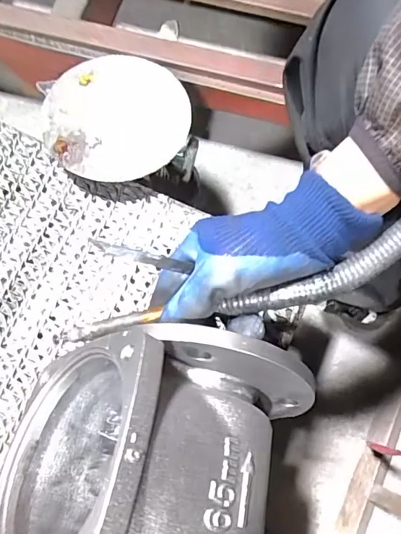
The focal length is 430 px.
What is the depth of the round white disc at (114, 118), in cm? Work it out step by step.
Edges: (42, 118), (191, 118)
Actual span ≈ 17.0 cm
Span in pixels = 191 − 42 = 149 px
Depth = focal length × actual span ÷ span in pixels = 430 × 17.0 ÷ 149 = 49.1 cm
